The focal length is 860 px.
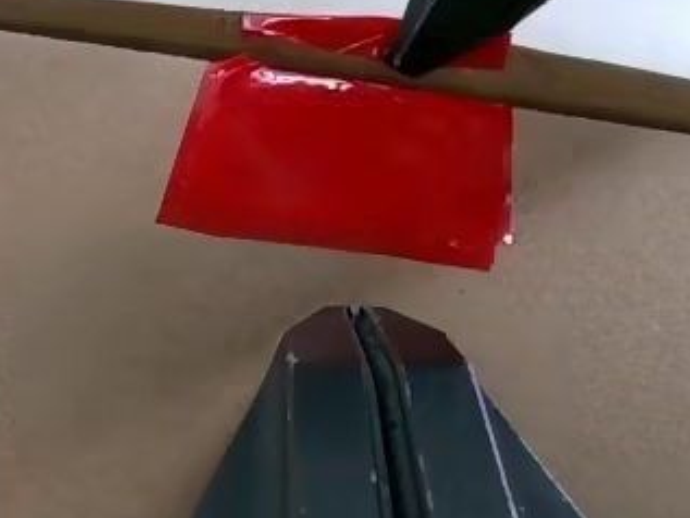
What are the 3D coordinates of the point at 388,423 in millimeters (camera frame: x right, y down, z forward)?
(3, 13, 69)

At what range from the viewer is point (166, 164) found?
117 mm

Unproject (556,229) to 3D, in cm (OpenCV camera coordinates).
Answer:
(2.8, -0.4, 11.6)

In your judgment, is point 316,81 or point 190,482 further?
point 316,81

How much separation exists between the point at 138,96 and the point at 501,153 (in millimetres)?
53

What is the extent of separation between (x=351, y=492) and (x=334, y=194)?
60 mm

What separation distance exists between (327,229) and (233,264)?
1.3 cm

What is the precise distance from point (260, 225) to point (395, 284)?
1.9 cm

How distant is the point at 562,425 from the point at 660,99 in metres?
0.060

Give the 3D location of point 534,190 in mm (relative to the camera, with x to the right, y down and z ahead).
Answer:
(26, -9, 120)

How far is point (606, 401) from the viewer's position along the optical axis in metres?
0.101

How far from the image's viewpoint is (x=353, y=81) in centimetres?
12.7

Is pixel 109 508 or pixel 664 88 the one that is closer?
pixel 109 508

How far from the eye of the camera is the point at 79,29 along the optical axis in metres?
0.138

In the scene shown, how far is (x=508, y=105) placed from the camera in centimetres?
13.1

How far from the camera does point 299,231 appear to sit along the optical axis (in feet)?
0.368

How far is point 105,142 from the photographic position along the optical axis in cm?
11.9

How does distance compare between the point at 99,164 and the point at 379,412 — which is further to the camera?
the point at 99,164

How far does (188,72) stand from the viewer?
127mm

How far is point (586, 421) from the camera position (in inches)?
3.91

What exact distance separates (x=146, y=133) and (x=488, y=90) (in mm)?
51
